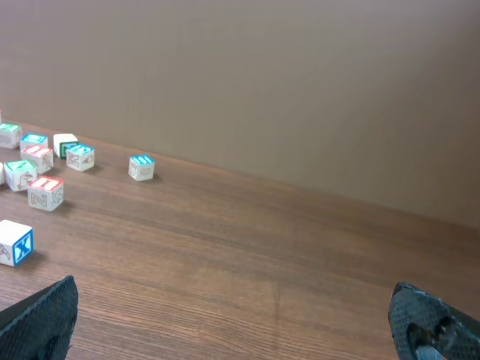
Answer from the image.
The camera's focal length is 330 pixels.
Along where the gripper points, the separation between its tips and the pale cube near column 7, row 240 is 7 inches.
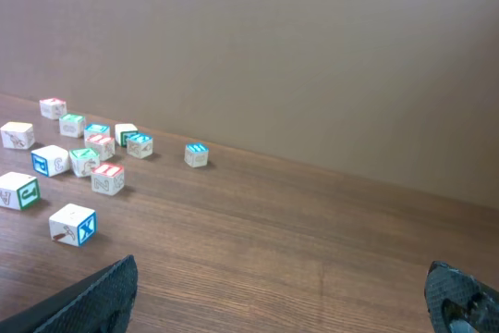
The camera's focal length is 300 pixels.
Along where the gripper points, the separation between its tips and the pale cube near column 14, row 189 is 8 inches.
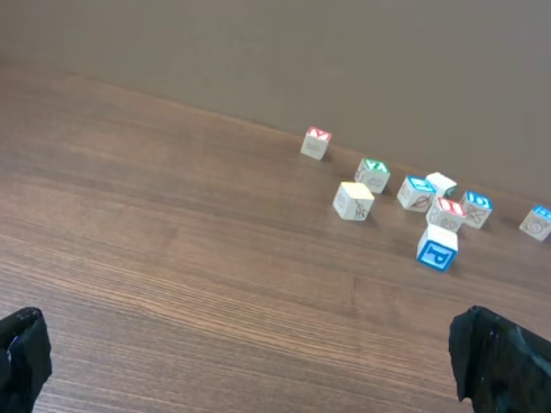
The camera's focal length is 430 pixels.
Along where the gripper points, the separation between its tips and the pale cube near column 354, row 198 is 13 inches.
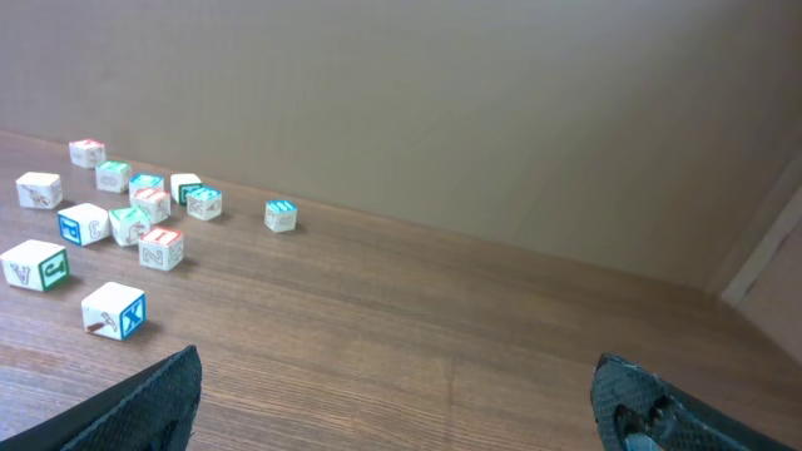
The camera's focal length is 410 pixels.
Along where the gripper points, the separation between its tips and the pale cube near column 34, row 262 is 8 inches.
